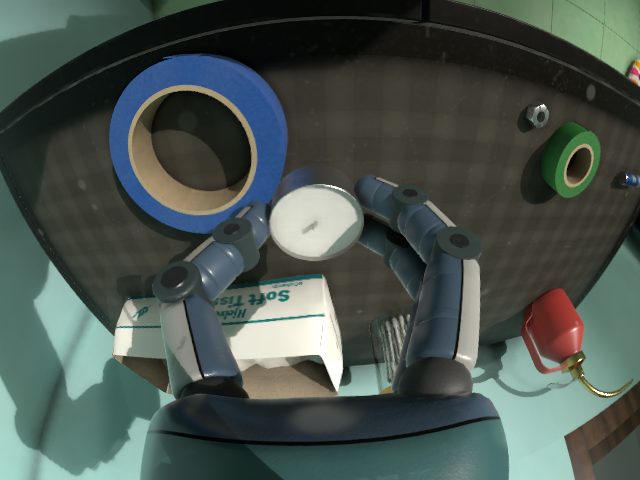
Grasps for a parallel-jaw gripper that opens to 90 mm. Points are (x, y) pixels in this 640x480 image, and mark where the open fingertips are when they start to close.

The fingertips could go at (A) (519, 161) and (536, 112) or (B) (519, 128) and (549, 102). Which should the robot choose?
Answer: B

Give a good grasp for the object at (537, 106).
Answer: [[525, 138], [543, 89]]

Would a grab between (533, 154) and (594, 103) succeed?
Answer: No

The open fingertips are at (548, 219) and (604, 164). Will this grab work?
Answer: No

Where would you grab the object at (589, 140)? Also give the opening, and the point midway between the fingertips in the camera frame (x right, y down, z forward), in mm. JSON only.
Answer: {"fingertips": [[546, 197], [587, 115]], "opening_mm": 85, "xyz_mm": [209, -70, 157]}

